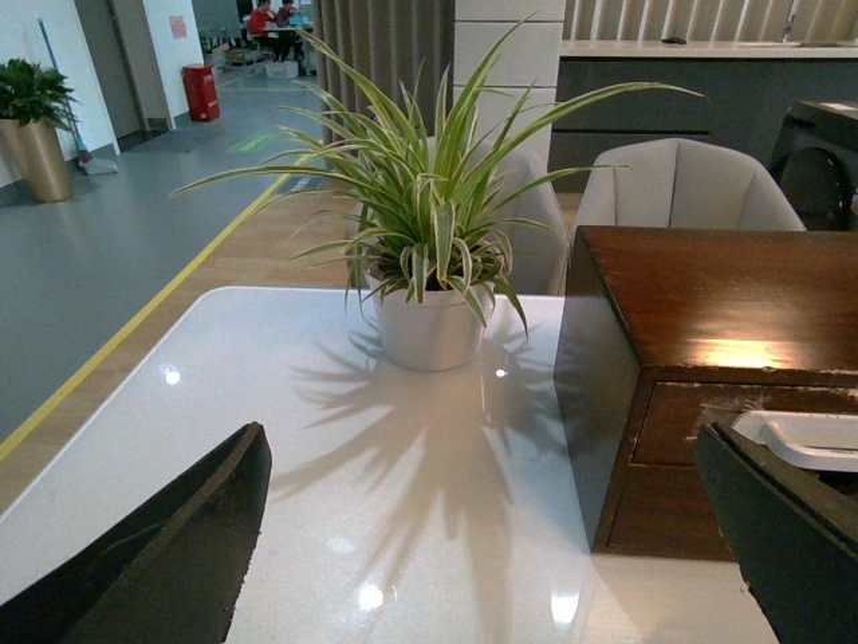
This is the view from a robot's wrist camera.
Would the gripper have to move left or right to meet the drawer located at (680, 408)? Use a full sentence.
The drawer located at (680, 408) is positioned to the gripper's right.

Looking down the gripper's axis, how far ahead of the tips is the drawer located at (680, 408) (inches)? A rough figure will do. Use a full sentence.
In the pointing direction, the distance still to close between the jaws and the drawer located at (680, 408) is 8 in.

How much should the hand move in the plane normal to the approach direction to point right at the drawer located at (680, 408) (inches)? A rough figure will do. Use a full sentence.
The alignment correction needed for the drawer located at (680, 408) in gripper coordinates is 6 in to the right and 6 in down.

